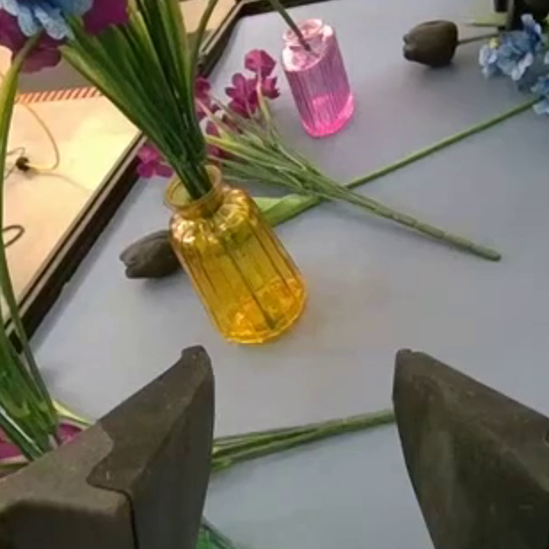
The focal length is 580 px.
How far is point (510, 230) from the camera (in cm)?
35.3
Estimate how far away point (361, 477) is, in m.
0.288
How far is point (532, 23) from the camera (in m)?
0.396
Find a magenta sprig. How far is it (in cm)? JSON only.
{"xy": [253, 107], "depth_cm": 52.1}
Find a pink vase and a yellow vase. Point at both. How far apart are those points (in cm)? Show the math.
Pink vase: at (315, 79), depth ~ 46.1 cm
Yellow vase: at (235, 269), depth ~ 33.2 cm
Offset in the image plane ~ 16.5 cm
Depth offset = 46.1 - 33.2 = 12.9 cm
Straight-line distance = sqrt(offset in the image plane**2 + depth offset**2) = sqrt(16.5**2 + 12.9**2) = 20.9 cm
